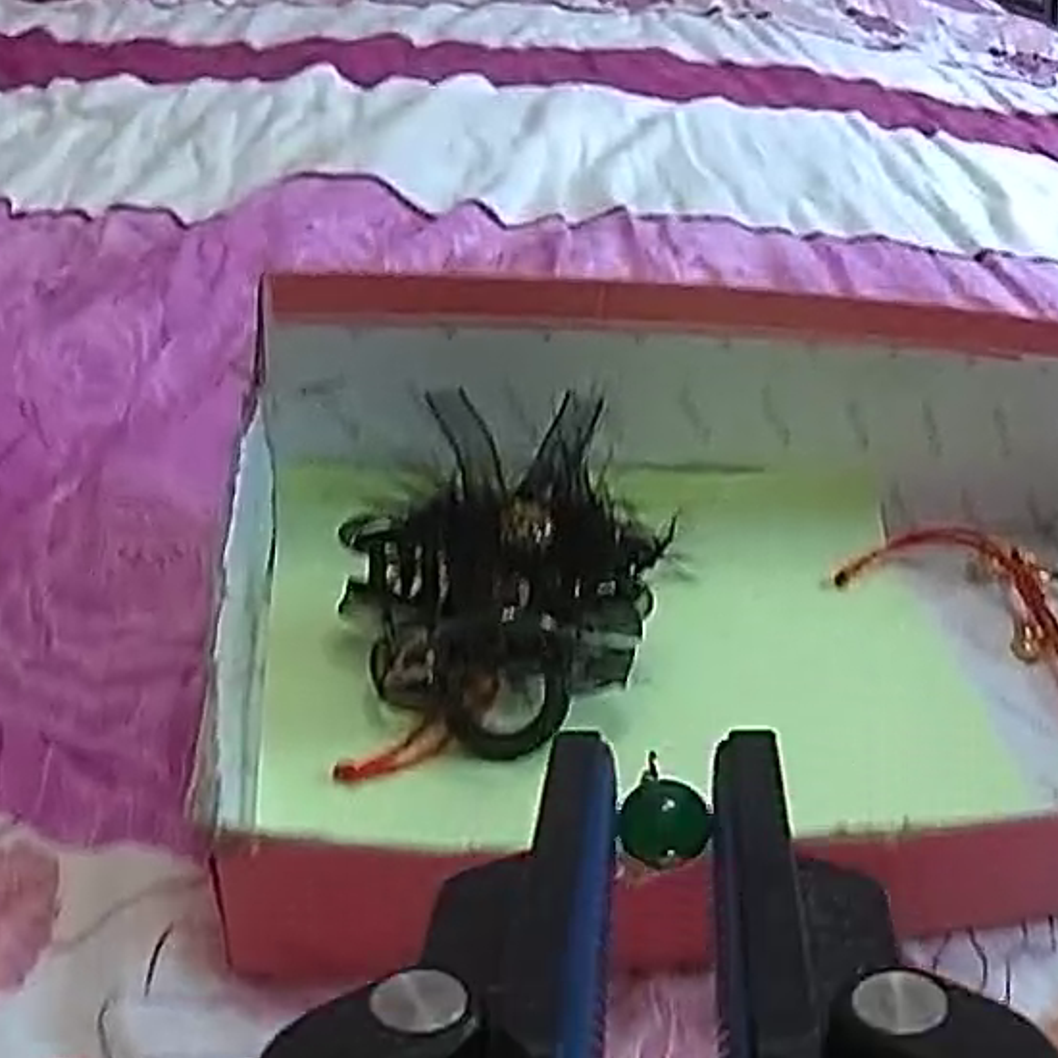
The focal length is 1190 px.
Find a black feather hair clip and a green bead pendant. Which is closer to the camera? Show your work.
Black feather hair clip: at (508, 599), depth ≈ 28.5 cm
Green bead pendant: at (670, 833), depth ≈ 11.8 cm
Compare the depths: 11.8 < 28.5
Closer: green bead pendant
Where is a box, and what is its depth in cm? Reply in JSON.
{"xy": [797, 433], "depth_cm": 36.4}
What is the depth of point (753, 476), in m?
0.370
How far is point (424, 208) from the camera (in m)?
0.579
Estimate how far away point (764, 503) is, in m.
0.371
